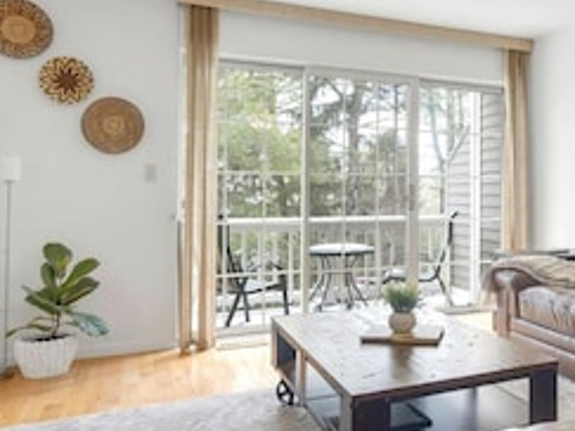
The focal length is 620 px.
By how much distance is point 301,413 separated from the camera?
299 cm

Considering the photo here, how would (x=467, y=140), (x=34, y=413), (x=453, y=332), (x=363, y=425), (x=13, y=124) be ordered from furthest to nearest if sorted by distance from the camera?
1. (x=467, y=140)
2. (x=13, y=124)
3. (x=34, y=413)
4. (x=453, y=332)
5. (x=363, y=425)

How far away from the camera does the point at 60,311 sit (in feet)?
13.1

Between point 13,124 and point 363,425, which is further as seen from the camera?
point 13,124

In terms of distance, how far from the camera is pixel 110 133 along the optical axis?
170 inches

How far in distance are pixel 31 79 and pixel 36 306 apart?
1.35m

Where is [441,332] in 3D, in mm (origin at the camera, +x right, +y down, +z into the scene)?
(674, 506, 2641)

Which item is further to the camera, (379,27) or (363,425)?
(379,27)

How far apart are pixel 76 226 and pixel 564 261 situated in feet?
9.95

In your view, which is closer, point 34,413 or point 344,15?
point 34,413

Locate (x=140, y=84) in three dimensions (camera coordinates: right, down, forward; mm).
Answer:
(-868, -855, 4361)

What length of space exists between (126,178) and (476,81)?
8.93 feet

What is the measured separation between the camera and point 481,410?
2.40 metres

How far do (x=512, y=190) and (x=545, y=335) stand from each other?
1932mm

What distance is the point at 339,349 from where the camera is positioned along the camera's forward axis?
8.31 ft

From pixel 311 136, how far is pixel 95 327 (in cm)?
183

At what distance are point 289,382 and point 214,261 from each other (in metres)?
1.48

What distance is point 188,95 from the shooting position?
4309 mm

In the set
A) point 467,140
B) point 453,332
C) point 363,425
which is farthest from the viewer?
point 467,140

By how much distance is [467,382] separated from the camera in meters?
2.08

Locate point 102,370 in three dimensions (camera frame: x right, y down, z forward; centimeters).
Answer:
(-98, 88, 407)

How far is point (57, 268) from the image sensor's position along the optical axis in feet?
13.2

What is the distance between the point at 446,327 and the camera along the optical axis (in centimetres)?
278
